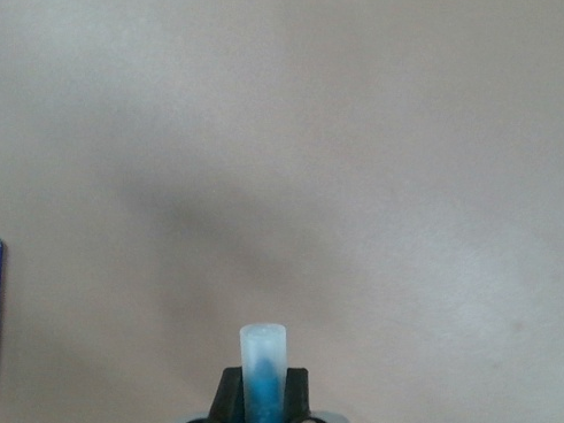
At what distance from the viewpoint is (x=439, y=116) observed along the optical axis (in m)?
0.346

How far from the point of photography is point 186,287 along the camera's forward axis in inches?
14.33

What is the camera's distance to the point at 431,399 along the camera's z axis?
335 mm

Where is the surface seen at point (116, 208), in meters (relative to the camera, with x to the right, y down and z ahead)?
(-0.138, -0.002, 0.375)

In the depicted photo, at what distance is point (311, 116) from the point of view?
358mm

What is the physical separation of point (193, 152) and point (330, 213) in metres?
0.123

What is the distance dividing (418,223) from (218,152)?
0.556 feet

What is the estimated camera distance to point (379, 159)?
13.77 inches

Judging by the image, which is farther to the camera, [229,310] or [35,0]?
[35,0]

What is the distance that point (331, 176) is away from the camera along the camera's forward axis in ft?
1.161

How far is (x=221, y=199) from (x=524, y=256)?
9.48 inches

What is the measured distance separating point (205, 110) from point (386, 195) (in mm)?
162

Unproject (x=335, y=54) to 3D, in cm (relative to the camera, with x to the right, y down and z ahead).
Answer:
(4.3, -12.5, 35.8)

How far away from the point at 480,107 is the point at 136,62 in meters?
0.282

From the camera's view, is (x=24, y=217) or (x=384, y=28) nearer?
(x=384, y=28)

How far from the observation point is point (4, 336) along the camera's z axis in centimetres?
38.2

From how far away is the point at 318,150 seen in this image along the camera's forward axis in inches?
14.03

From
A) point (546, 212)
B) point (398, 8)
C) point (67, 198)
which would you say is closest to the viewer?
point (546, 212)

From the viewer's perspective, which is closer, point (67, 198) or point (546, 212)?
point (546, 212)

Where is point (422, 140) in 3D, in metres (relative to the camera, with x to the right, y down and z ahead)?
(0.110, -0.055, 0.346)

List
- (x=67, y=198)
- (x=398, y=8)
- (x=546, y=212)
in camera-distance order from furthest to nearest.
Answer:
(x=67, y=198) → (x=398, y=8) → (x=546, y=212)

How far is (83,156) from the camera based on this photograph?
1.251ft

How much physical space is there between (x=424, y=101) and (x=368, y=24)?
76 millimetres
